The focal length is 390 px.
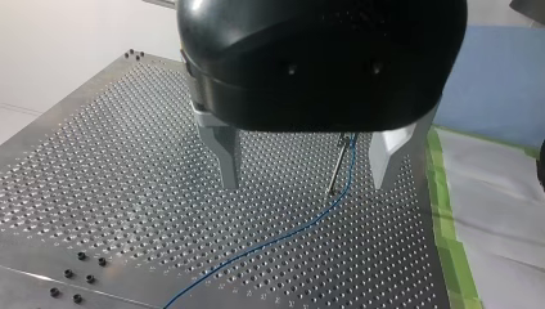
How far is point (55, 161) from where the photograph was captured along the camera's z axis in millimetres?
683

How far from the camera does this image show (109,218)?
604mm

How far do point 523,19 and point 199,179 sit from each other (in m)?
1.404

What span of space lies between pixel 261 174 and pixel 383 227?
0.245 metres

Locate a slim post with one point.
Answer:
[337,168]

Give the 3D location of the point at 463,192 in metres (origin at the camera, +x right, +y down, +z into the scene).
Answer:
(0.393, 0.054, 0.827)

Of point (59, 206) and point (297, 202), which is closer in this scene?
point (59, 206)

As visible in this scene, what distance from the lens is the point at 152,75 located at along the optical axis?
992 mm

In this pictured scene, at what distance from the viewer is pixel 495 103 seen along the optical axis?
118.5 centimetres

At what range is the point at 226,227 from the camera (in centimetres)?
63.0

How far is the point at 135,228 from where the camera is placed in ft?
1.958

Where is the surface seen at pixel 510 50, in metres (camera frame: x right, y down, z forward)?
(0.755, -0.374, 1.264)

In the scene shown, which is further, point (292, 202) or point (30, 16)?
point (30, 16)

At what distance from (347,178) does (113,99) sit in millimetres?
540

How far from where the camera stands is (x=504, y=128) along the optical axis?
1.142 meters

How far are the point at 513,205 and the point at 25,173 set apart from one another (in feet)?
3.087

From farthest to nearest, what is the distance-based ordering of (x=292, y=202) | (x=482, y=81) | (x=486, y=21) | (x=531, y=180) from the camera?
(x=486, y=21), (x=482, y=81), (x=531, y=180), (x=292, y=202)

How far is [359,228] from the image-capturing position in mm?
681
